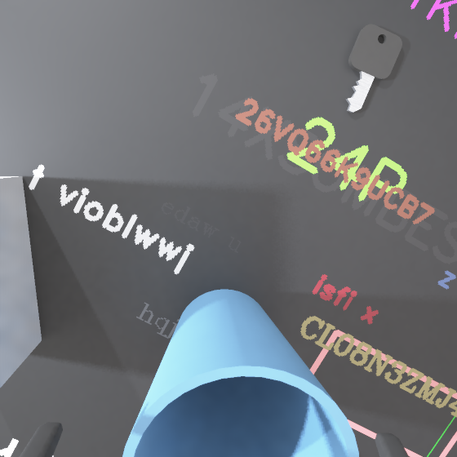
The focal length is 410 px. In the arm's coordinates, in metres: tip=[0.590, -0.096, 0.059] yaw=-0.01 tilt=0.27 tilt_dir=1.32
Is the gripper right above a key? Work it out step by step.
Key: pixel (371, 60)
Going straight down, the gripper lands at: (211, 307)
Error right in the picture ~ 0.070 m
Error up in the picture ~ 0.113 m
Picture right, in the arm's axes = (cos(yaw), sin(yaw)) = (cos(-0.01), sin(-0.01)) = (1.000, -0.010)
Picture up, in the arm's axes = (-sin(yaw), cos(yaw)) = (0.010, 1.000)
Move = error right * picture right + error up * picture up = 0.070 * (1.000, -0.010) + 0.113 * (0.010, 1.000) = (0.071, 0.112) m
Target = tip + move = (0.590, -0.096) + (0.071, 0.112) = (0.661, 0.016) m
Distance to move = sqrt(0.071**2 + 0.112**2) = 0.133 m
Lined up (within 0.02 m)? 0.133 >= 0.02, so no
